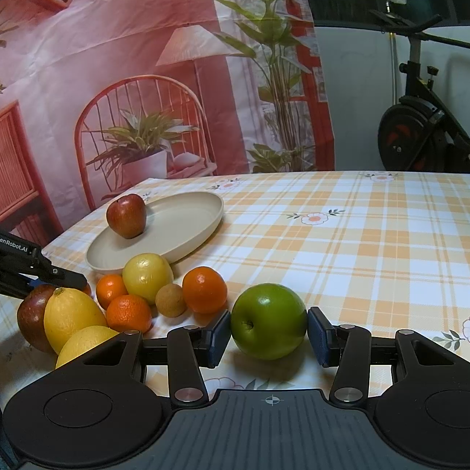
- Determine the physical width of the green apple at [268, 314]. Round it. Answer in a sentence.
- It measures about 4 centimetres.
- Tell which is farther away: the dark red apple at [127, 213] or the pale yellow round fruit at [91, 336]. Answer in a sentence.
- The dark red apple sits farther back.
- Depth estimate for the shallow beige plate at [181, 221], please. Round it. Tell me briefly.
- Roughly 36 centimetres from the viewpoint.
